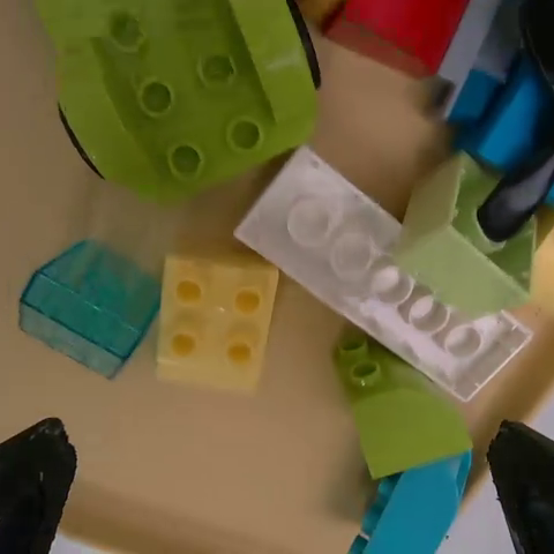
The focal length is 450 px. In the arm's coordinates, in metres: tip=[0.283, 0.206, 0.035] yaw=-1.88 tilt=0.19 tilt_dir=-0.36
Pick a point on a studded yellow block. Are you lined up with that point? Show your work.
Studded yellow block: pixel (217, 300)
Going straight down, the gripper lands at: (277, 332)
Error right in the image ≈ -0.017 m
Error up in the image ≈ 0.019 m
Image right, in the arm's axes = (cos(yaw), sin(yaw)) = (cos(-1.88), sin(-1.88)) = (-0.304, -0.953)
Image up, in the arm's axes = (-sin(yaw), cos(yaw)) = (0.953, -0.304)
Move = error right × image right + error up × image up = -0.017 × (-0.304, -0.953) + 0.019 × (0.953, -0.304) = (0.023, 0.010) m
Target = tip + move = (0.283, 0.206) + (0.023, 0.010) = (0.306, 0.216) m
Length of the move = √(0.023² + 0.010²) = 0.025 m
Lined up (within 0.02 m)? 0.025 ≥ 0.02, so no
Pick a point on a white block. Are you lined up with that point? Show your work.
White block: pixel (312, 224)
Going straight down, the gripper lands at: (277, 332)
Error right in the image ≈ 0.010 m
Error up in the image ≈ 0.040 m
Image right, in the arm's axes = (cos(yaw), sin(yaw)) = (cos(-1.88), sin(-1.88)) = (-0.304, -0.953)
Image up, in the arm's axes = (-sin(yaw), cos(yaw)) = (0.953, -0.304)
Move = error right × image right + error up × image up = 0.010 × (-0.304, -0.953) + 0.040 × (0.953, -0.304) = (0.035, -0.022) m
Target = tip + move = (0.283, 0.206) + (0.035, -0.022) = (0.318, 0.184) m
Length of the move = √(0.035² + (-0.022)²) = 0.041 m
Lined up (within 0.02 m)? 0.041 ≥ 0.02, so no
